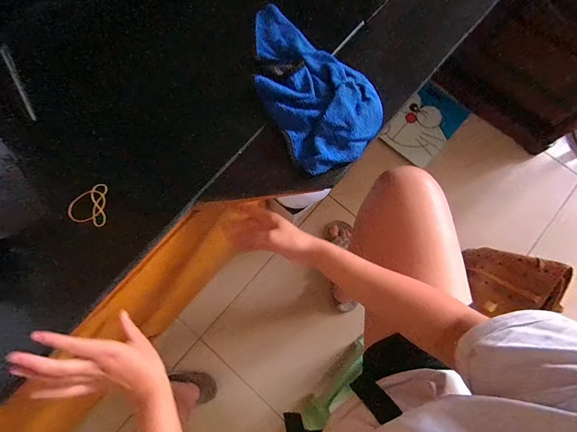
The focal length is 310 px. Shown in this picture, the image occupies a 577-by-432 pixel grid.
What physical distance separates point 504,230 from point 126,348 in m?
1.42

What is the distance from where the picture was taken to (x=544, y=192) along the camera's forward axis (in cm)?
112.6

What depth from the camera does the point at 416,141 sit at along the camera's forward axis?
1035mm

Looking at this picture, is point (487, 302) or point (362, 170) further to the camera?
point (362, 170)

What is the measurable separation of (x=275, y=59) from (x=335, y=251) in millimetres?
299

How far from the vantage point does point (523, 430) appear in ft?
0.71

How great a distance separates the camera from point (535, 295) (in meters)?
0.79

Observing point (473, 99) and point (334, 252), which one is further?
point (473, 99)

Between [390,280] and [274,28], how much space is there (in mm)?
415

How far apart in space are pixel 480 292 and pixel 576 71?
2.191 ft

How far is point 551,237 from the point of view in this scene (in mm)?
1174

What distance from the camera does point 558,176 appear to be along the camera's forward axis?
1073 mm

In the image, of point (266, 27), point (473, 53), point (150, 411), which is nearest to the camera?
point (150, 411)

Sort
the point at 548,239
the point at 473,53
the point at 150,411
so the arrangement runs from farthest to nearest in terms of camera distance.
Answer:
the point at 548,239 > the point at 473,53 > the point at 150,411

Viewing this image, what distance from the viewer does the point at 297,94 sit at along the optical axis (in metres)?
0.45

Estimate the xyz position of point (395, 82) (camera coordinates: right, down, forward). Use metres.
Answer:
(0.359, -0.446, 1.068)

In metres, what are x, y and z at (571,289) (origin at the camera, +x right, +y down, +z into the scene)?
(1.064, 0.279, 1.183)

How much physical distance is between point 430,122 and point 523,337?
897 millimetres

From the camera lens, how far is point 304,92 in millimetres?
449

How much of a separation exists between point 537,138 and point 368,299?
99.3 centimetres

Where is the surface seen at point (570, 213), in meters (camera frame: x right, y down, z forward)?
(0.980, -0.008, 1.105)

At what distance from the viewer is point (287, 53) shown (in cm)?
46.9

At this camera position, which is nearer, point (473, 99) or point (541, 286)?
point (541, 286)
